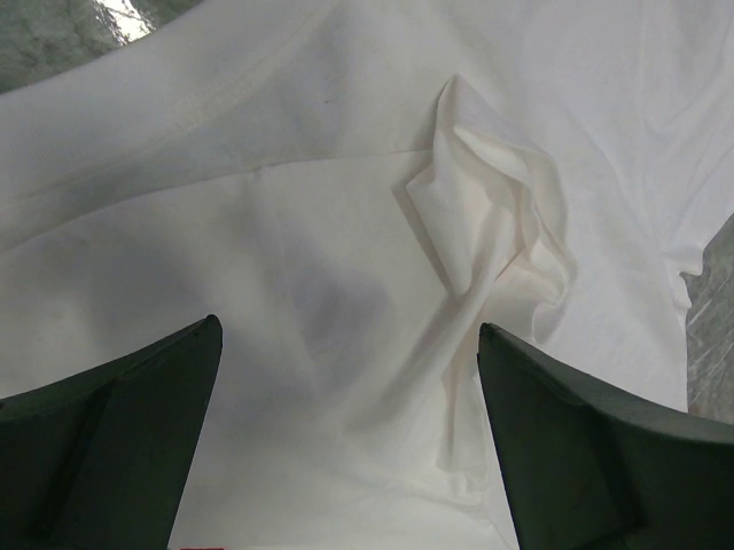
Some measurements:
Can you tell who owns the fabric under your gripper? No, I can't tell who owns it from a photo.
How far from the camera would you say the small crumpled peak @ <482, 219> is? 223 millimetres
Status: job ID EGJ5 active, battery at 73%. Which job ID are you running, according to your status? The active job ID is EGJ5.
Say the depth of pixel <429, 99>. 187 millimetres
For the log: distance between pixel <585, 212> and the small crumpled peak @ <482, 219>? 81 millimetres
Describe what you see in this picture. Two dark gripper fingers reach in over a white cloth that has a raised, crumpled fold and lies on a shiny grey-green surface.
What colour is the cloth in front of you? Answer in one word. White
